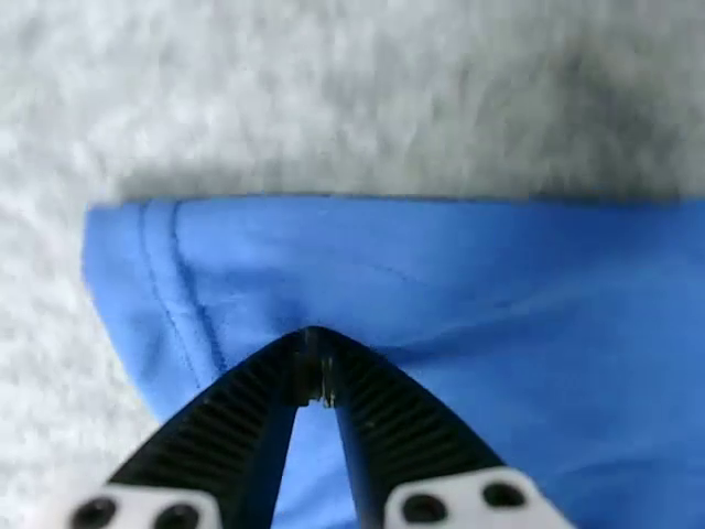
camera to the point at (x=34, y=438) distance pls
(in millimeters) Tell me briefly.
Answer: Somewhere near 152 mm.
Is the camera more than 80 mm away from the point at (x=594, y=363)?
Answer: Yes.
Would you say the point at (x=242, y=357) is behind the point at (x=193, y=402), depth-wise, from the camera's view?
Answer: Yes.
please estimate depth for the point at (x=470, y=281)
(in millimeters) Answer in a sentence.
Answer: The camera is 117 mm from the point at (x=470, y=281).
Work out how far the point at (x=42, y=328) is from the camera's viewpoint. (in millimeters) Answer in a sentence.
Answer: It's roughly 129 mm from the lens.
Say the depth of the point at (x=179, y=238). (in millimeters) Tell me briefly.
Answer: 109 mm, roughly.
